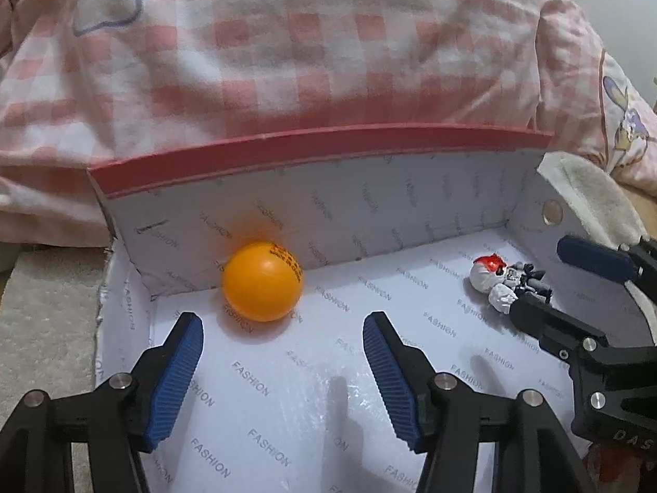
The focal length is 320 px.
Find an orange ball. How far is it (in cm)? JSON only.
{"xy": [261, 278], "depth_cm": 14.4}
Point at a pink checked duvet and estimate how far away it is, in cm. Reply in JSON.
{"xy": [50, 40], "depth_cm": 14.0}
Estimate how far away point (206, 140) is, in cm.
15.3
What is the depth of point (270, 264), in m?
0.15
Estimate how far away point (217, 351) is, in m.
0.15
